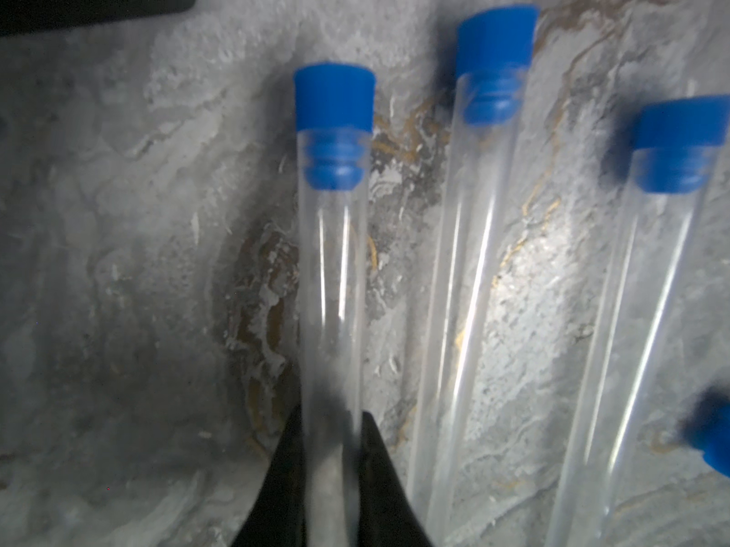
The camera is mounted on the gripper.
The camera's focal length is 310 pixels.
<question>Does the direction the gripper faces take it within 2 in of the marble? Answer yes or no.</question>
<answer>No.</answer>
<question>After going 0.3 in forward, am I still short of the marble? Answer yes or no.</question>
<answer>Yes.</answer>
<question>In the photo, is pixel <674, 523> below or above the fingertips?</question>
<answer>Below.</answer>
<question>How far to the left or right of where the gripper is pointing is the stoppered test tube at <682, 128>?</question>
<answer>Right by 3.2 in.</answer>
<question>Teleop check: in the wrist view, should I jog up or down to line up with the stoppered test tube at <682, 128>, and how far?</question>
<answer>Up by 3.2 in.</answer>
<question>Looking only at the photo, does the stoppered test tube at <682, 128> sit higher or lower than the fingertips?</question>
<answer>Higher.</answer>
